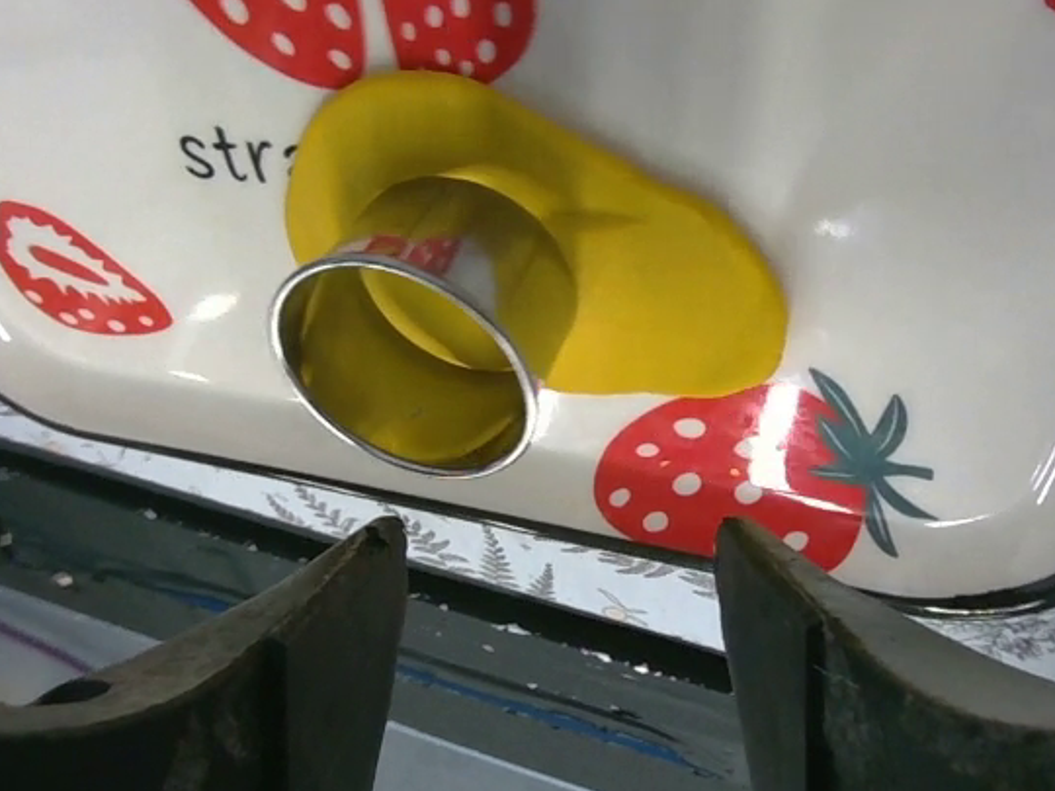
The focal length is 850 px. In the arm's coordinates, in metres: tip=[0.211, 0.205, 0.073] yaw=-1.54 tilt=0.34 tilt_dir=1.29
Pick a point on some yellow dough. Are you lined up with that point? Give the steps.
Yellow dough: pixel (680, 305)
Spot straight below the gripper: (652, 321)
Gap right in the picture ≈ 0.006 m
Gap up in the picture ≈ 0.007 m
Picture right, in the arm's axes = (cos(yaw), sin(yaw)) = (cos(-1.54), sin(-1.54)) = (0.031, -1.000)
Picture up, in the arm's axes = (-sin(yaw), cos(yaw)) = (1.000, 0.031)
Move = gap right · picture right + gap up · picture up = 0.006 · (0.031, -1.000) + 0.007 · (1.000, 0.031) = (0.007, -0.006) m
New position = tip + move = (0.211, 0.205) + (0.007, -0.006) = (0.218, 0.199) m
Distance to move = √(0.007² + (-0.006)²) = 0.009 m
Lined up (within 0.02 m)? 0.009 < 0.02, so yes
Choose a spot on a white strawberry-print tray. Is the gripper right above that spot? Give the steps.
White strawberry-print tray: pixel (1009, 139)
Spot straight below the gripper: (652, 321)
Gap right in the picture ≈ 0.061 m
Gap up in the picture ≈ 0.051 m
Picture right, in the arm's axes = (cos(yaw), sin(yaw)) = (cos(-1.54), sin(-1.54)) = (0.031, -1.000)
Picture up, in the arm's axes = (-sin(yaw), cos(yaw)) = (1.000, 0.031)
Move = gap right · picture right + gap up · picture up = 0.061 · (0.031, -1.000) + 0.051 · (1.000, 0.031) = (0.053, -0.059) m
New position = tip + move = (0.211, 0.205) + (0.053, -0.059) = (0.264, 0.146) m
Distance to move = √(0.053² + (-0.059)²) = 0.079 m
Lined up (within 0.02 m)? 0.079 ≥ 0.02, so no
